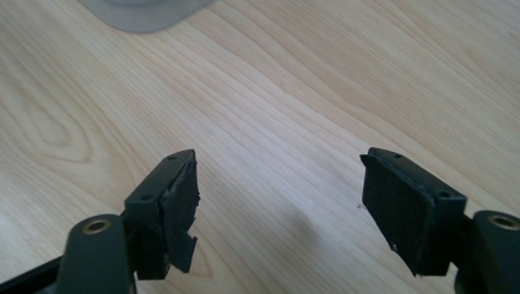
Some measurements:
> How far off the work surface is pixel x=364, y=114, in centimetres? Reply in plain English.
Its height is 0.0 centimetres.
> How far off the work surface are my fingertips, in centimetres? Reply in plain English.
The tips are 2.5 centimetres up.
